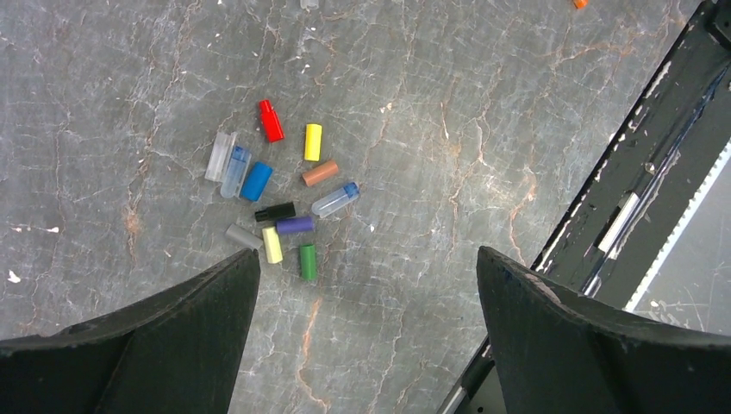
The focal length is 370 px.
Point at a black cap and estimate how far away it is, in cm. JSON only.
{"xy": [278, 211], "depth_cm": 31.4}
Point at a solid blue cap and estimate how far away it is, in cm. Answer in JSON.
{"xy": [259, 174], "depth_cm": 30.4}
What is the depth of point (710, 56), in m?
0.391
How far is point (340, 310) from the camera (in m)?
0.342
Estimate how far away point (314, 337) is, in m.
0.340
